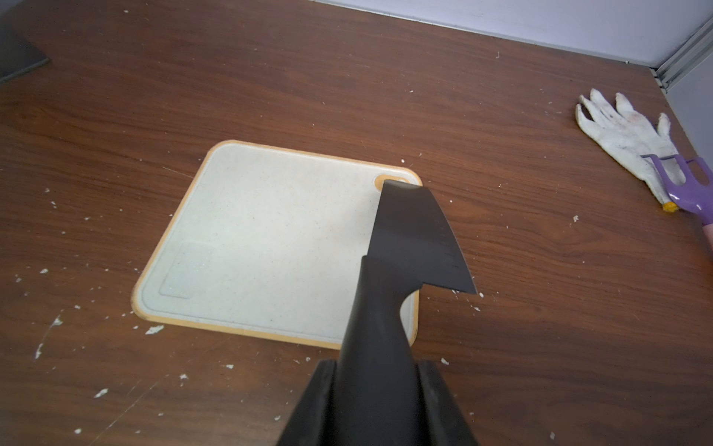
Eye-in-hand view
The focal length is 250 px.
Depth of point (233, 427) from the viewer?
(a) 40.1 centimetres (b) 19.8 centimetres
(b) 19.8 centimetres
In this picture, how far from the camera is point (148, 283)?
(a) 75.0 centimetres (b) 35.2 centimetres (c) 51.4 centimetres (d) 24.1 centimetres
(d) 24.1 centimetres
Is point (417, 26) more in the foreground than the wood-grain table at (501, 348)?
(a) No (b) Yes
(a) No
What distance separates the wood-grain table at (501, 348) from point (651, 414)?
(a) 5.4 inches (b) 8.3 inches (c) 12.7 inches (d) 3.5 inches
(a) 5.4 inches
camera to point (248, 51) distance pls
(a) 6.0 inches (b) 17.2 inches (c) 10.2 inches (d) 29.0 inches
(b) 17.2 inches
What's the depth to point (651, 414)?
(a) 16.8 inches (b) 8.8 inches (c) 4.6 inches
(b) 8.8 inches
